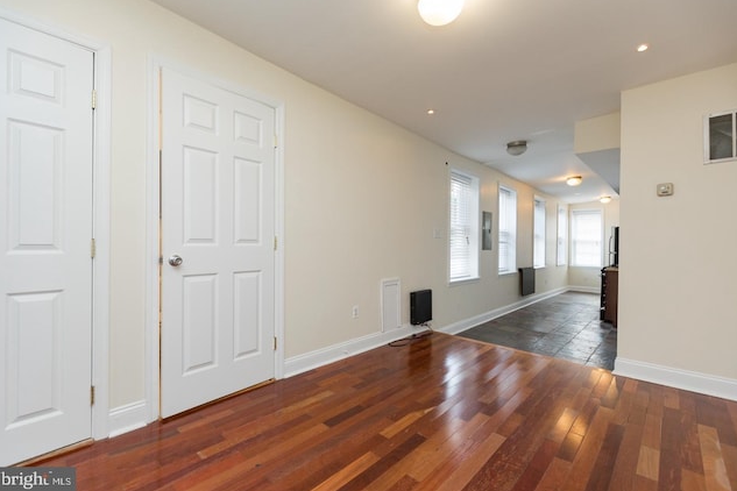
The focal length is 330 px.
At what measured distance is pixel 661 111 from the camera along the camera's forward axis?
277 centimetres

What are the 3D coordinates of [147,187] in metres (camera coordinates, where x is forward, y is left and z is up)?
(1.98, 1.32, 0.34)

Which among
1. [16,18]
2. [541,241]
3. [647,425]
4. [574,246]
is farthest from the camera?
[574,246]

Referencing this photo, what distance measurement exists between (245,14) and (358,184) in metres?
1.67

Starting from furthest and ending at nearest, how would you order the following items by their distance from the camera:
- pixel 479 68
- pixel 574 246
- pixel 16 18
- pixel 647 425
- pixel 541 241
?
pixel 574 246
pixel 541 241
pixel 479 68
pixel 647 425
pixel 16 18

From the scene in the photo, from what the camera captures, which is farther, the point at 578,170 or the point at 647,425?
the point at 578,170

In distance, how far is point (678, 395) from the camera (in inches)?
98.9

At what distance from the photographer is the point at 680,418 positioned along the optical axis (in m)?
2.16

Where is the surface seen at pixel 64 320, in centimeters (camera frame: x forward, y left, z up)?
(171, 157, -39)

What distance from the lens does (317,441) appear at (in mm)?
1848

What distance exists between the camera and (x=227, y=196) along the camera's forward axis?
234 centimetres

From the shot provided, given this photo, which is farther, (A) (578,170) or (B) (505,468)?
(A) (578,170)

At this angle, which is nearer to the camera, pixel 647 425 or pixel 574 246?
pixel 647 425

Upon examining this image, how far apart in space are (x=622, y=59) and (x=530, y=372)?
100 inches

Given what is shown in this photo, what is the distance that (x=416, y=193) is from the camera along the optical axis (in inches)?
163

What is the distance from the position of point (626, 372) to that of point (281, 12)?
12.6 feet

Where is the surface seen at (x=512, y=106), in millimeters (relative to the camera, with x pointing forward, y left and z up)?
(3276, -1423, 1373)

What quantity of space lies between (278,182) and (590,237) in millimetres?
9533

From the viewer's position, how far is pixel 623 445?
1843 mm

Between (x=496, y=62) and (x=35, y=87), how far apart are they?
280 centimetres

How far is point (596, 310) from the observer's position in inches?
257

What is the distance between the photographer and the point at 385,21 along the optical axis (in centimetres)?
207

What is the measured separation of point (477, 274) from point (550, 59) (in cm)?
349
